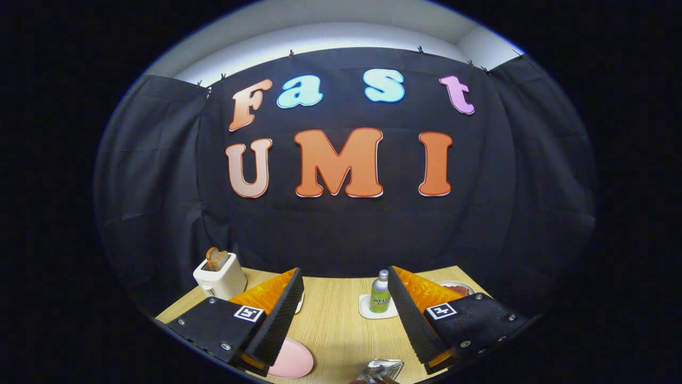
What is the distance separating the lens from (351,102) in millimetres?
622

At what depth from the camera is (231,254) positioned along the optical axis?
520 mm

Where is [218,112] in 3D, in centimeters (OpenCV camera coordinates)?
(-75.5, -58.9, 70.4)

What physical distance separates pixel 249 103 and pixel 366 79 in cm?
60.1

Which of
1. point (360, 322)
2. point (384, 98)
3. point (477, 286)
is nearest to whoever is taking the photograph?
point (360, 322)

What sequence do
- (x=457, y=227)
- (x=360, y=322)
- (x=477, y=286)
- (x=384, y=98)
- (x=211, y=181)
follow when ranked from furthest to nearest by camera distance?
(x=211, y=181) → (x=457, y=227) → (x=384, y=98) → (x=477, y=286) → (x=360, y=322)

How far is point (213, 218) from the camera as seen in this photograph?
0.777 meters

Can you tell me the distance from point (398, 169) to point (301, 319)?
70.3cm

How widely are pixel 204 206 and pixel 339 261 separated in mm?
813

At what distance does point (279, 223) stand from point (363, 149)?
52.3cm

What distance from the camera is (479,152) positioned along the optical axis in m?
0.585

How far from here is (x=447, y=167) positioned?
624 millimetres

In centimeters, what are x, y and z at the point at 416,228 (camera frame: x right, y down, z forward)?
(30.3, 14.3, 69.0)

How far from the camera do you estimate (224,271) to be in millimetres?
408

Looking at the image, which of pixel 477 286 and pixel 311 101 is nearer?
pixel 477 286

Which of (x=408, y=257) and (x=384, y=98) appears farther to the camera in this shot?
(x=408, y=257)

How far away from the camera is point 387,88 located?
592 mm

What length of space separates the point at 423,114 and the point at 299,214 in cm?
71.9

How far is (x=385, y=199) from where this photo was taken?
2.231 ft

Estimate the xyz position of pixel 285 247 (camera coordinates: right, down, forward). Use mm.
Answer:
(-290, 269, 778)

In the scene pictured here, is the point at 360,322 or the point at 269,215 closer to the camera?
the point at 360,322

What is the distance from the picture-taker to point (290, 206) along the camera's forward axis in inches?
28.94

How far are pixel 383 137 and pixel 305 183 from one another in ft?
1.247
